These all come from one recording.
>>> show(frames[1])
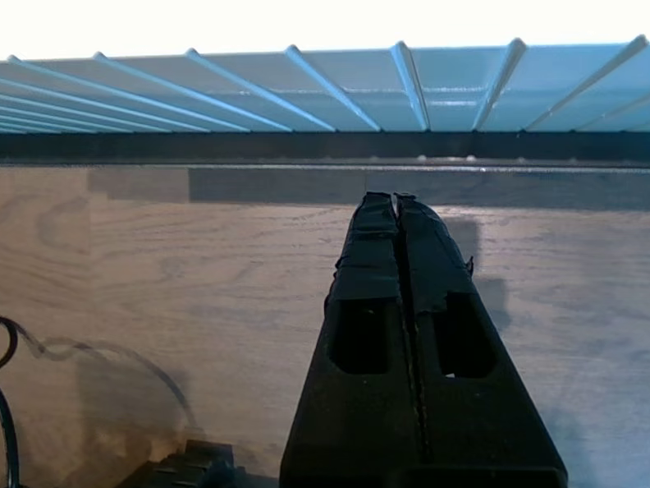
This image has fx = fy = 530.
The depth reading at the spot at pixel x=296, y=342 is 56.6 cm.
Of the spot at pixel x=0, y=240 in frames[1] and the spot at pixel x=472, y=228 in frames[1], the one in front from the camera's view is the spot at pixel x=472, y=228 in frames[1].
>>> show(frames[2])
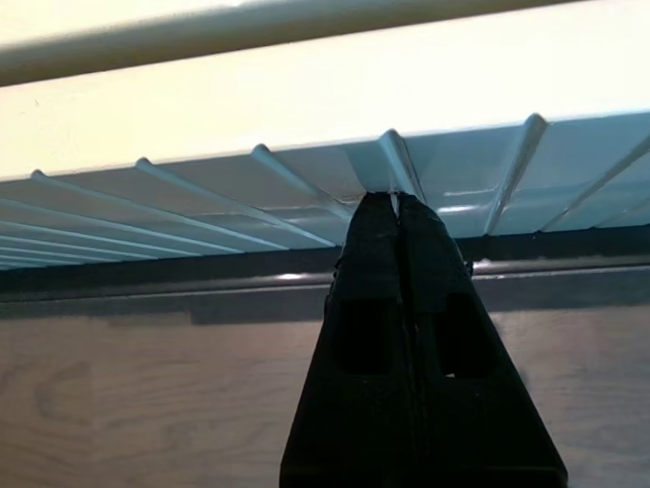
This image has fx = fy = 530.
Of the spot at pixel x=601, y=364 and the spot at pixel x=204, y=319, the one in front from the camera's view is the spot at pixel x=601, y=364.
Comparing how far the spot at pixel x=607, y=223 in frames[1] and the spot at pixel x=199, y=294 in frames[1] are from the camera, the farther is the spot at pixel x=199, y=294 in frames[1].
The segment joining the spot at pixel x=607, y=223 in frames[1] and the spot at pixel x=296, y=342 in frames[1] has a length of 33.2 cm.
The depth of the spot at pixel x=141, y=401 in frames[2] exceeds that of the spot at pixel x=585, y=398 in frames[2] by 10.3 cm.
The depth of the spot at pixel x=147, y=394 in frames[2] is 55.6 cm.
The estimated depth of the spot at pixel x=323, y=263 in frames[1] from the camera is 55.0 cm.
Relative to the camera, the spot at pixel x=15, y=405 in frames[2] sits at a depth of 59.1 cm.
